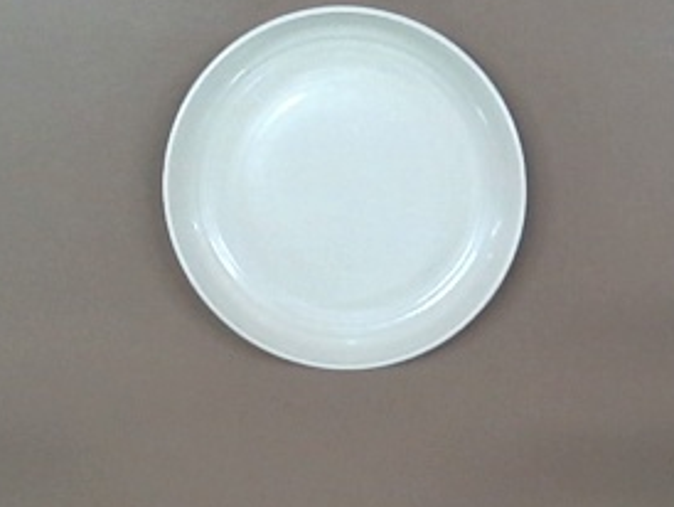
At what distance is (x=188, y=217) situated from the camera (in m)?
0.54

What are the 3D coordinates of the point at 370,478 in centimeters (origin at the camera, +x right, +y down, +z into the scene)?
(2.1, 13.9, 57.8)

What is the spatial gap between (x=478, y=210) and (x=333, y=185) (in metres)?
0.08

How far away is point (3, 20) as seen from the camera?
0.55 metres

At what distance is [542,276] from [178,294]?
21.3 cm

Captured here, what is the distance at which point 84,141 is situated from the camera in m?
0.56

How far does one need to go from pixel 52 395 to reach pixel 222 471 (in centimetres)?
11.1

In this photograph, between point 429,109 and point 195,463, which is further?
point 195,463

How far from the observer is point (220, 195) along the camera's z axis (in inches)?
21.56

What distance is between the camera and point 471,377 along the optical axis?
563 mm

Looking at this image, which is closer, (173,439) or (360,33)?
(360,33)

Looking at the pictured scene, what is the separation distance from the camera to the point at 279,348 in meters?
0.55

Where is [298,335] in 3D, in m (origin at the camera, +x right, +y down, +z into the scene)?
(-0.021, 0.048, 0.552)

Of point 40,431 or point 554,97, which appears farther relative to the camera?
point 40,431

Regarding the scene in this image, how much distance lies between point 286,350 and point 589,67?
0.23 m

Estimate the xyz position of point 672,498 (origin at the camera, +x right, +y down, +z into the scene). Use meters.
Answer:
(0.208, 0.152, 0.568)

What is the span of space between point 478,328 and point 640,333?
0.10m

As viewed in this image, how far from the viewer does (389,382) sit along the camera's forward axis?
567 millimetres

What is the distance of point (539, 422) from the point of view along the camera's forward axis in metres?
0.56

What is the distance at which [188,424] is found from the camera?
57.9 cm

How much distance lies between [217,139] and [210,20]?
6.4 cm
